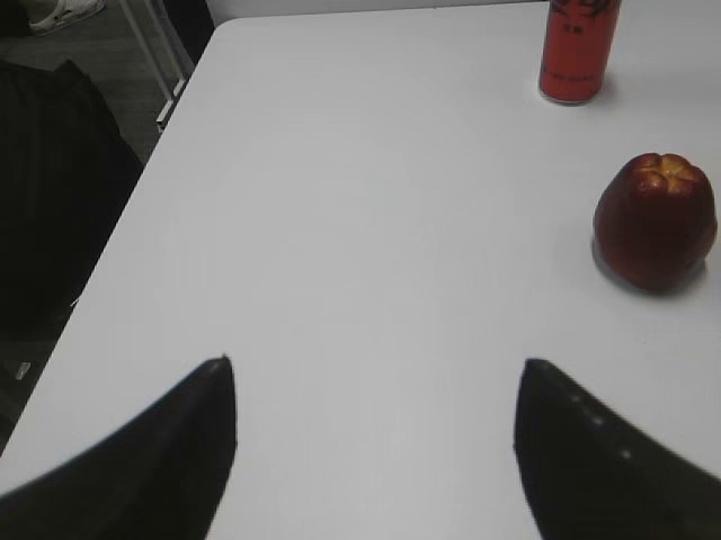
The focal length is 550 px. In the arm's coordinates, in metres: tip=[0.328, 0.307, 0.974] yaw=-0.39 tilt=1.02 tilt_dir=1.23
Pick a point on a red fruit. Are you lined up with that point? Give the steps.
Red fruit: at (656, 223)
Spot straight below the gripper: below the image
Error right in the image ≈ 0.158 m
Error up in the image ≈ 0.167 m
Image right, in the arm's axes = (cos(yaw), sin(yaw)) = (cos(-0.39), sin(-0.39)) = (0.925, -0.380)
Image up, in the arm's axes = (-sin(yaw), cos(yaw)) = (0.380, 0.925)
Move = error right × image right + error up × image up = 0.158 × (0.925, -0.380) + 0.167 × (0.380, 0.925) = (0.210, 0.094) m
Goal = tip + move = (0.328, 0.307) + (0.210, 0.094) = (0.538, 0.401) m
Length of the move = √(0.210² + 0.094²) = 0.230 m
Lined up (within 0.02 m)? 0.230 ≥ 0.02, so no
